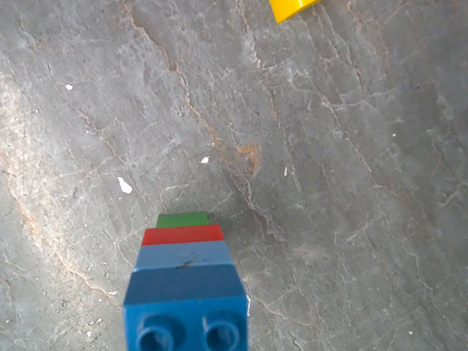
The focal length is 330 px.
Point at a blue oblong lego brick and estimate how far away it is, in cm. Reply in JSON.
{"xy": [184, 256], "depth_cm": 10.9}
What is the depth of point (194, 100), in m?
0.20
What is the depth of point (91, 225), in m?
0.22
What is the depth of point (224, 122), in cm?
20.6
